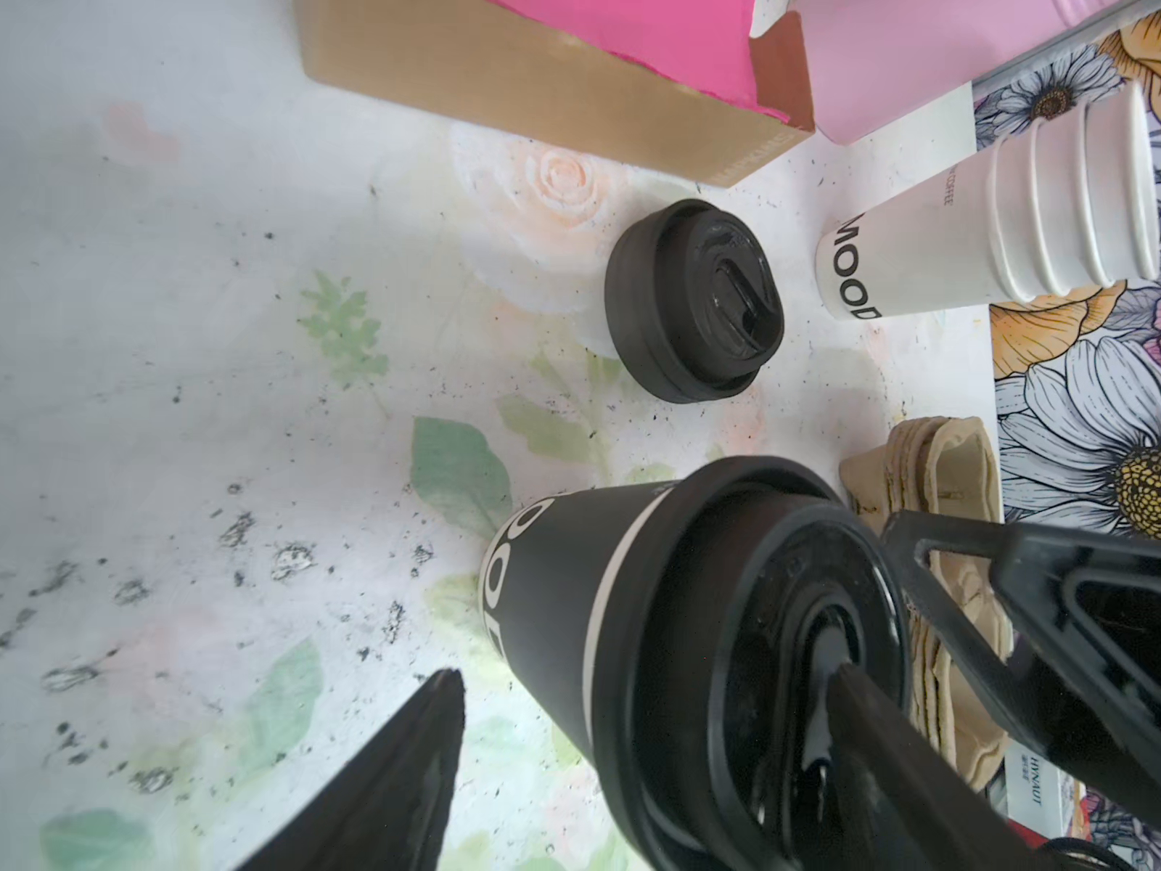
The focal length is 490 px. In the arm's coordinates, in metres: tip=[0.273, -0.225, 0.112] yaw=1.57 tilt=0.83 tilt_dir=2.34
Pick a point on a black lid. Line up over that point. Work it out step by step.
Black lid: at (729, 596)
Going straight down, the gripper lands at: (651, 698)
Offset right in the image ≈ 0.004 m
Offset up in the image ≈ 0.021 m
Image right, in the arm's axes = (cos(yaw), sin(yaw)) = (cos(1.57), sin(1.57)) = (0.001, 1.000)
Image up, in the arm's axes = (-sin(yaw), cos(yaw)) = (-1.000, 0.001)
Move = offset right * image right + offset up * image up = 0.004 * (0.001, 1.000) + 0.021 * (-1.000, 0.001) = (-0.021, 0.004) m
Target = tip + move = (0.273, -0.225) + (-0.021, 0.004) = (0.252, -0.221) m
Distance to move = sqrt((-0.021)^2 + 0.004^2) = 0.021 m
Lined up before the move (within 0.02 m)? 0.021 >= 0.02, so no
